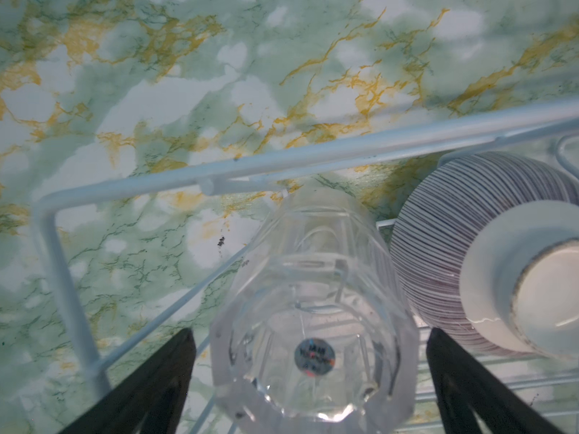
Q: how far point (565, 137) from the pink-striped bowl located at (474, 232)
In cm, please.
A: 12.2 centimeters.
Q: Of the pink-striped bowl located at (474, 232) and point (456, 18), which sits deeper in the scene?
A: Point (456, 18).
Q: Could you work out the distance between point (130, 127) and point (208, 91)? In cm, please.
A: 6.4 centimeters.
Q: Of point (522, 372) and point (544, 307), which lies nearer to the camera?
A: Point (544, 307).
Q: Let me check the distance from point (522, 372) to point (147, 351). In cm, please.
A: 31.4 centimeters.
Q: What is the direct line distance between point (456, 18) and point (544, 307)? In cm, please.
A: 16.2 centimeters.
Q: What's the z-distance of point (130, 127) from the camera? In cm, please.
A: 18.3 centimeters.
